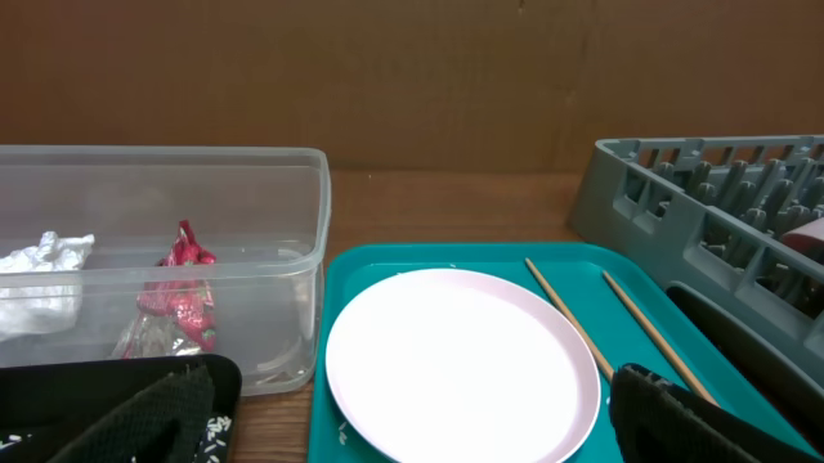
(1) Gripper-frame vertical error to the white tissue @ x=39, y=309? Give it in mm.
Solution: down by 59
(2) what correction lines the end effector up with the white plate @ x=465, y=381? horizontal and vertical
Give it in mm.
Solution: right by 36, down by 148
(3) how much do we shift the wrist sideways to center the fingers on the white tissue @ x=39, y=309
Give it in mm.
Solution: left by 196
